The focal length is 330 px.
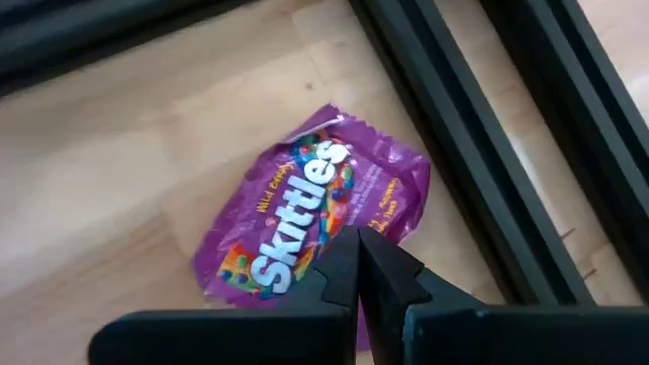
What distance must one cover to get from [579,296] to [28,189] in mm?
205

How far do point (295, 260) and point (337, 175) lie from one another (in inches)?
1.36

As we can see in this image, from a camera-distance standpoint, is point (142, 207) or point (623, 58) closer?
point (142, 207)

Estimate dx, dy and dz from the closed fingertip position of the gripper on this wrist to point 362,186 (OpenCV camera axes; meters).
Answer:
(0.001, -0.018, 0.017)

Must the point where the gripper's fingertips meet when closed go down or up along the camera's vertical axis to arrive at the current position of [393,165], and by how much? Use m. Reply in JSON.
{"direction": "up", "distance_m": 0.026}

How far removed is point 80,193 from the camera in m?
0.119

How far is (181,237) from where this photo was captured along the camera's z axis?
0.122 meters

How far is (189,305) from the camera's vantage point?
0.120 m

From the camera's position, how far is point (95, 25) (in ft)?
0.366

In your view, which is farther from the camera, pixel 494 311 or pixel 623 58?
pixel 623 58

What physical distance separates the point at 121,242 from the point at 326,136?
0.085m

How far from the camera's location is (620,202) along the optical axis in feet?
0.430

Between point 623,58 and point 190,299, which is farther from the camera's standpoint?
point 623,58

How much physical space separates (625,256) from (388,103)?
0.118 m

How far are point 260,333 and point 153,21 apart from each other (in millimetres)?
130

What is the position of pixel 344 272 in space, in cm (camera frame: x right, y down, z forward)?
(0.3, 1.9, 7.1)

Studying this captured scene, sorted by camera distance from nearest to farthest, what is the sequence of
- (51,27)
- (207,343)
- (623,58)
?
(207,343) < (51,27) < (623,58)

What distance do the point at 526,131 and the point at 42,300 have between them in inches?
7.82

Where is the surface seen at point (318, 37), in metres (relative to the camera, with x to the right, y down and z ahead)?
(-0.005, -0.061, 0.137)

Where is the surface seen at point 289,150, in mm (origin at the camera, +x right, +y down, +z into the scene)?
(-16, -13, 125)

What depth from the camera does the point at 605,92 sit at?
133 millimetres

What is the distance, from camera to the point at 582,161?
138 millimetres

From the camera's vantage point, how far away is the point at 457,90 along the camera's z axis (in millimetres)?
126

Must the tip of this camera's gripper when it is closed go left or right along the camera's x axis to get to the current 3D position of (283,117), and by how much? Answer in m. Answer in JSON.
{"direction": "left", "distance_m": 0.030}

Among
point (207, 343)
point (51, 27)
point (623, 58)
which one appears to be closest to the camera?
point (207, 343)

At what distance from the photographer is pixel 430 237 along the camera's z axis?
13.3 centimetres

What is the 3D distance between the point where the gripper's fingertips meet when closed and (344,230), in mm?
13
